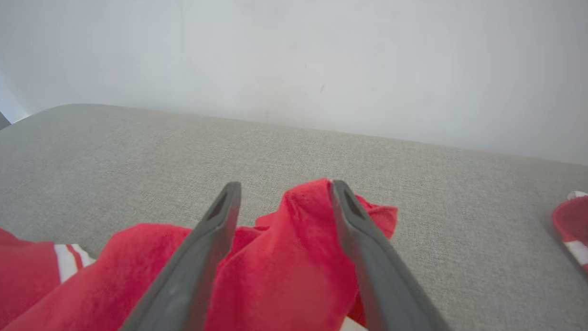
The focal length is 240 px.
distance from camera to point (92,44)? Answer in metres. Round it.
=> 0.53 metres
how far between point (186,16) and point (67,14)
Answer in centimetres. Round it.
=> 30 centimetres
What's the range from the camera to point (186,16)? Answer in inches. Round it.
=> 18 inches
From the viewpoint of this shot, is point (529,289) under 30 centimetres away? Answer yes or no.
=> yes
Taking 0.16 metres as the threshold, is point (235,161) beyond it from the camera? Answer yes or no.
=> yes
